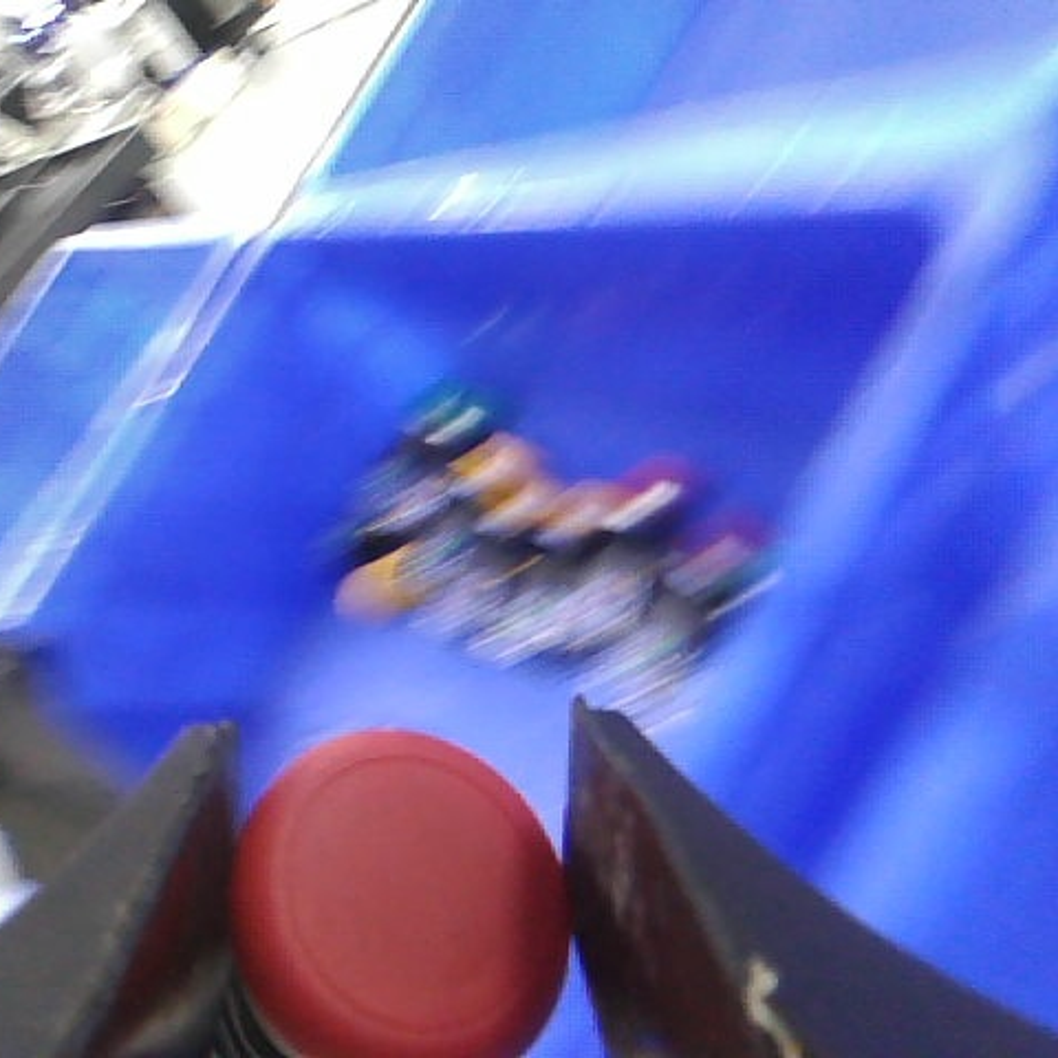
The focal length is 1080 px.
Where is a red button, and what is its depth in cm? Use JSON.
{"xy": [400, 891], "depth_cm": 10.5}
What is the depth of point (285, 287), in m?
0.570
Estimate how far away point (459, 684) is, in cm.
47.8
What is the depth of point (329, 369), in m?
0.587
